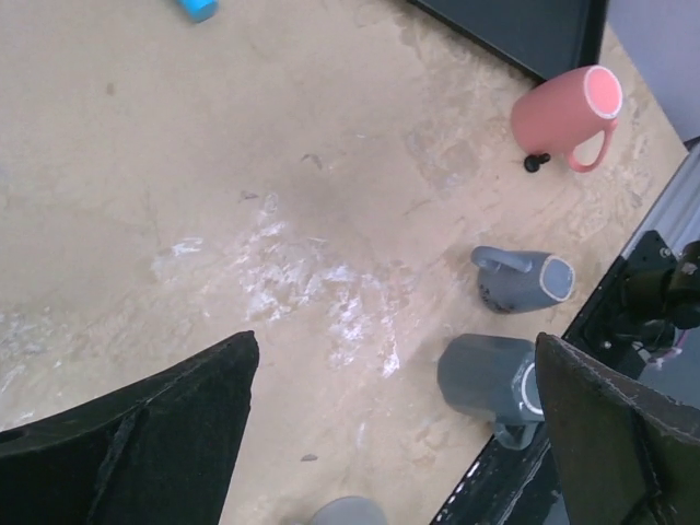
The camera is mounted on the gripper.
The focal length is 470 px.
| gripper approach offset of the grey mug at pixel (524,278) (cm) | 21.4 |
